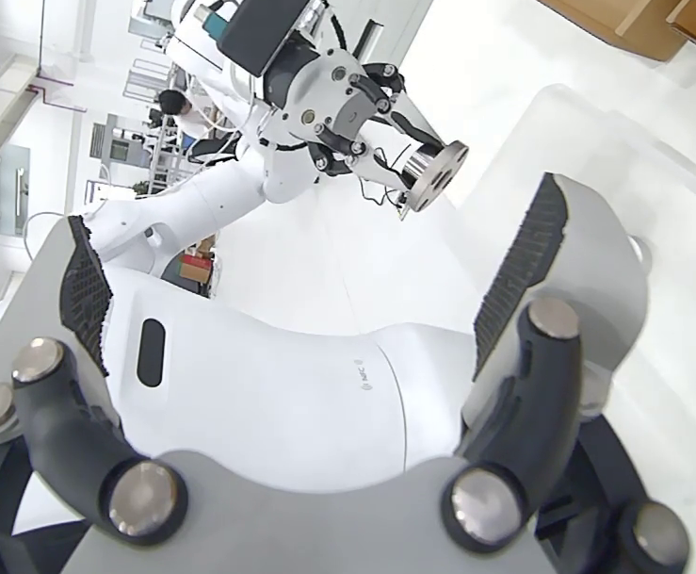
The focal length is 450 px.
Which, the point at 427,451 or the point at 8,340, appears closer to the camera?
the point at 8,340

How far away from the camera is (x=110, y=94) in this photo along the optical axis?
4510 mm

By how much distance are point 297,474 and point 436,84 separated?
0.601 meters

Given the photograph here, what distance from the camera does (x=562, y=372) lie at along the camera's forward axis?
73 millimetres

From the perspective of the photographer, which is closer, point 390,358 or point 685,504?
point 685,504

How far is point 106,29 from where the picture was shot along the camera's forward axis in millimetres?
4041

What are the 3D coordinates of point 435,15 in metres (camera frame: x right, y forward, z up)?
(0.150, 0.727, 0.471)

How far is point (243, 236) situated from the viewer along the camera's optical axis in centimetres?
435.2

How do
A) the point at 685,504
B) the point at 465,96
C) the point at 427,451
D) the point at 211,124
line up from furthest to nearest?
the point at 211,124, the point at 465,96, the point at 427,451, the point at 685,504

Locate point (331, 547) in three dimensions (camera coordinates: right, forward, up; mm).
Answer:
(-2, 59, -31)

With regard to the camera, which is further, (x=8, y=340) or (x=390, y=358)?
(x=390, y=358)

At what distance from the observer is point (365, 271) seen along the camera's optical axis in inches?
94.25

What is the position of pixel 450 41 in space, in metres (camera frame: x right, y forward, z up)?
(0.164, 0.686, 0.396)

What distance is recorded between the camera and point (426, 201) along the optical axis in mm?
297

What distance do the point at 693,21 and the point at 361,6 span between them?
0.793 metres

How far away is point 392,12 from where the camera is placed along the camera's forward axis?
973 mm

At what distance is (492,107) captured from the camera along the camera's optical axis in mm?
593

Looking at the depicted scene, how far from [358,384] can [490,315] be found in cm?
41.5

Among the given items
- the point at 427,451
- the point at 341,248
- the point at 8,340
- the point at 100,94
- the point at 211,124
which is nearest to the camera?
the point at 8,340

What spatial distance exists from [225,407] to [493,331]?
1.200 feet

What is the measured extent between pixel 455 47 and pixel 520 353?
2.390 ft

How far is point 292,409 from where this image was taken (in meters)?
0.452

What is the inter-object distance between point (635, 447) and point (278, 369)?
324mm
